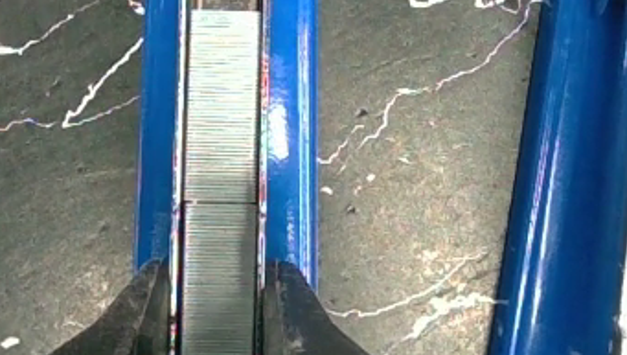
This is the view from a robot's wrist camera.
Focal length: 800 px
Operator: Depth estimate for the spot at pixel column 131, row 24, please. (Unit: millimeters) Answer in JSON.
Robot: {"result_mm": 165}
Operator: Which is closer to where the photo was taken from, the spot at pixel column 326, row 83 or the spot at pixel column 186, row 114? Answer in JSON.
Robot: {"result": "spot at pixel column 186, row 114"}
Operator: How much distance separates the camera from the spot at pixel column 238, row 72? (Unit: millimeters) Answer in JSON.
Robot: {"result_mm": 134}
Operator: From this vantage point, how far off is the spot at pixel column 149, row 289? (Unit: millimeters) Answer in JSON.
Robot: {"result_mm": 125}
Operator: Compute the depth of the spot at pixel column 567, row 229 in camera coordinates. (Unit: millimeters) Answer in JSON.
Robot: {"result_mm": 156}
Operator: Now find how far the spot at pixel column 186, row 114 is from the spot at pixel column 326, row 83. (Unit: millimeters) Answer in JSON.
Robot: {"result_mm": 41}
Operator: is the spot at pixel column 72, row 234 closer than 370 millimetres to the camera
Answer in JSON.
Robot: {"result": true}
